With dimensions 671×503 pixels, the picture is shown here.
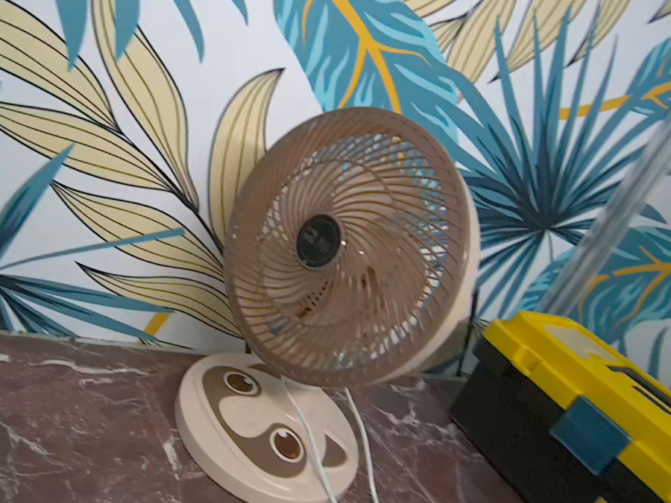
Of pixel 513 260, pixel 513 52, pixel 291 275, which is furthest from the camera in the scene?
pixel 513 260

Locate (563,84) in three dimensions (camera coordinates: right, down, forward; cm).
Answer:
(29.1, -20.3, 76.9)

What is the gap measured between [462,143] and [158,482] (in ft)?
1.824

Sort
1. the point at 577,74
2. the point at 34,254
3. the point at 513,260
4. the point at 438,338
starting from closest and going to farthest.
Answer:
the point at 438,338 → the point at 34,254 → the point at 577,74 → the point at 513,260

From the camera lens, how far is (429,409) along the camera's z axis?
77.8 cm

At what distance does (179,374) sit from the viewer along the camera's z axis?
0.574 meters

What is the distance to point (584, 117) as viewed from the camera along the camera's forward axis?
81.7 centimetres

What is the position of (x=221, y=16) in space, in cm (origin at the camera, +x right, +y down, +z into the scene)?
(-11.7, -21.9, 51.1)

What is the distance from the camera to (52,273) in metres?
0.524

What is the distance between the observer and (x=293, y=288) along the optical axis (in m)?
0.457

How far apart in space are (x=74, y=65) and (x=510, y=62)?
0.527 m

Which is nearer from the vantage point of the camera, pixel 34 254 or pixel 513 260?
pixel 34 254

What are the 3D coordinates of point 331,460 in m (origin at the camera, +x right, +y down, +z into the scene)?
(-0.007, 0.215, 0.542)

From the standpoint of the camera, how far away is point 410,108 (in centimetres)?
67.0

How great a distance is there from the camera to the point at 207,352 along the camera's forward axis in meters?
0.678

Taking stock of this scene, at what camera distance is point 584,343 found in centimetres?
74.5

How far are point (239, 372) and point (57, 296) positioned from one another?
23.4cm

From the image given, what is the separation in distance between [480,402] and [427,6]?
1.581 ft

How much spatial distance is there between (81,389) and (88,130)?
25.3 cm

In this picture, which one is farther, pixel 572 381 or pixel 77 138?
pixel 572 381

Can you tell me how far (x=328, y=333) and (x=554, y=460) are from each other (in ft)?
1.270

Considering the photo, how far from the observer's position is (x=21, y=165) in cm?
46.6

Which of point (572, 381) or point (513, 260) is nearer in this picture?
point (572, 381)
